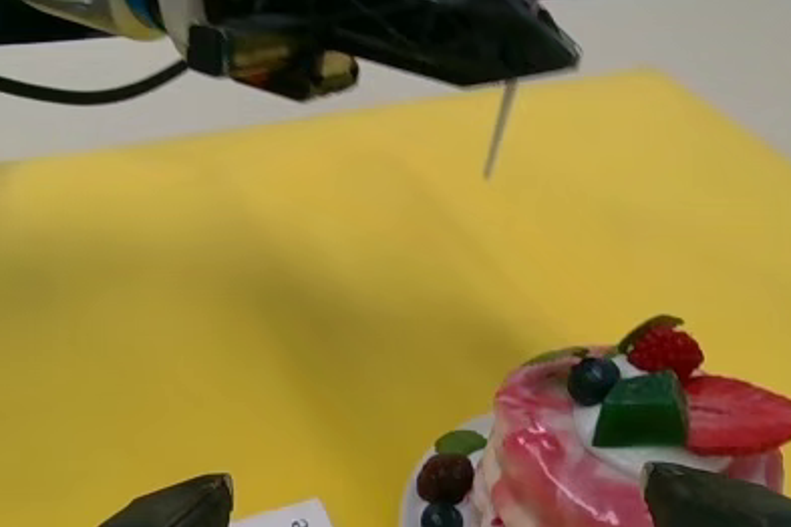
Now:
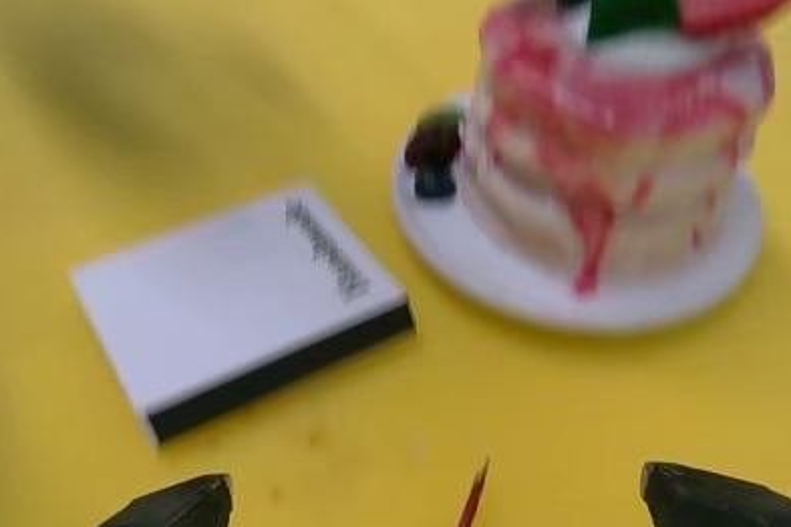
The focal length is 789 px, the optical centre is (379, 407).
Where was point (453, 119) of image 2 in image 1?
[469, 453]
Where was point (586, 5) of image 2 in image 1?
[595, 409]
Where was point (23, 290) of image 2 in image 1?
out of view
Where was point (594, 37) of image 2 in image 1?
[599, 443]
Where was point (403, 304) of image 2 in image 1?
out of view
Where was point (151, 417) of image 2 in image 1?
out of view
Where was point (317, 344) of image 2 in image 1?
out of view
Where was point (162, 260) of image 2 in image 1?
out of view
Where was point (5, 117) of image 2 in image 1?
[52, 379]
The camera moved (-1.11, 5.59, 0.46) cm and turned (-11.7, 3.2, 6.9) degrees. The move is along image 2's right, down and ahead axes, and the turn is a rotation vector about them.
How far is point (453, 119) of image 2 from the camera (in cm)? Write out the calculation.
Same point in image 1: (469, 453)
Lens distortion: small
With the camera's turn undone = (469, 453) rotated by (11.7, -3.2, -6.9) degrees = (420, 283)
Parallax in y = 283 − 119 = 164 px
Pixels from centre = 283 − 407 = -124 px
Depth = (focal length × move down − pixels from centre × move ahead) / parallax = (789 × 5.59 − (-124) × 0.46) / 164 = (4410.51 − (-57.04)) / 164 = 4467.55 / 164 = 27.2 cm
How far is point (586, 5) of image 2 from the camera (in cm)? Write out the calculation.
Same point in image 1: (595, 409)
Lens distortion: small
With the camera's turn undone = (595, 409) rotated by (11.7, -3.2, -6.9) degrees = (542, 223)
Parallax in y = 223 − 5 = 218 px
Pixels from centre = 223 − 407 = -184 px
Depth = (focal length × move down − pixels from centre × move ahead) / parallax = (789 × 5.59 − (-184) × 0.46) / 218 = (4410.51 − (-84.64)) / 218 = 4495.15 / 218 = 20.6 cm
